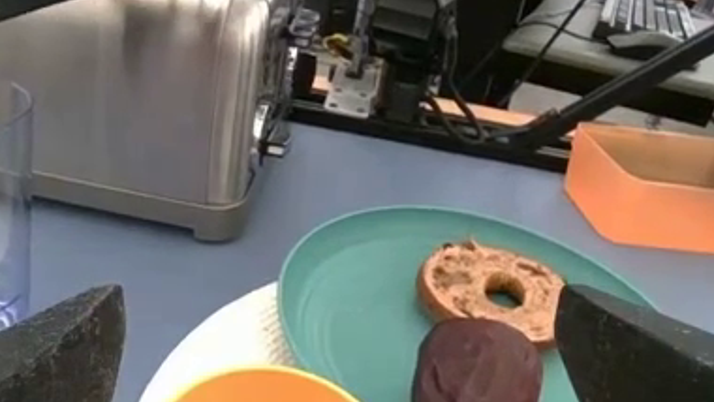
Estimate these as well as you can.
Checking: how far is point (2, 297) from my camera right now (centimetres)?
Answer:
approx. 29.9cm
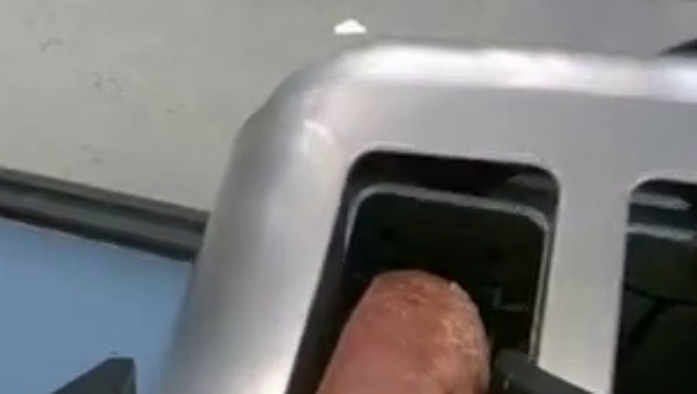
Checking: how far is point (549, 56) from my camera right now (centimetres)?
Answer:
approx. 13.9cm
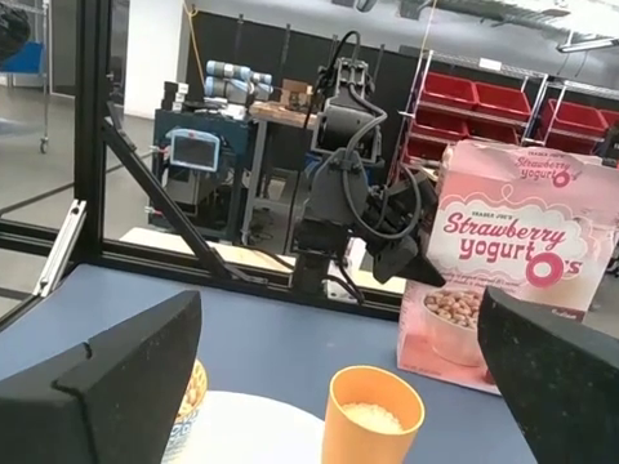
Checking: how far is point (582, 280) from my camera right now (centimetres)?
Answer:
approx. 49.1cm
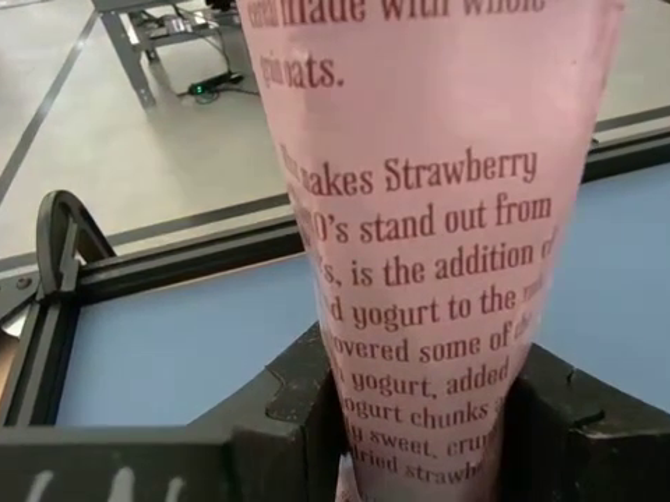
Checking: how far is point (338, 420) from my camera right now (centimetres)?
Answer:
approx. 8.2cm
